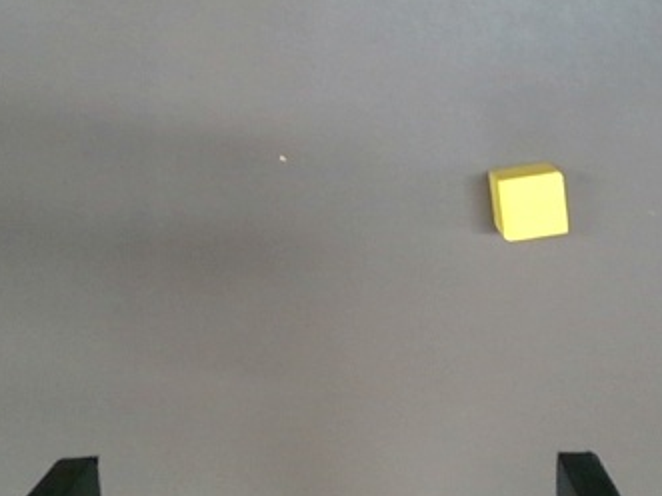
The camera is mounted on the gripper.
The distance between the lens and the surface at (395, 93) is 61.3 cm.
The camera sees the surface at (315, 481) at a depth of 71.1 cm.
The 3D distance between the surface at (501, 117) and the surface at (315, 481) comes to 36.1 cm.
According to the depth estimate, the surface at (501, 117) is 61.4 cm from the camera.
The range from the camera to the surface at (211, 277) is 66.4 cm.
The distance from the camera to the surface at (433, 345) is 67.0 cm.
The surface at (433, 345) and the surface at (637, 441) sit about 20.5 cm from each other.
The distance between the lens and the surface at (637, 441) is 68.4 cm.
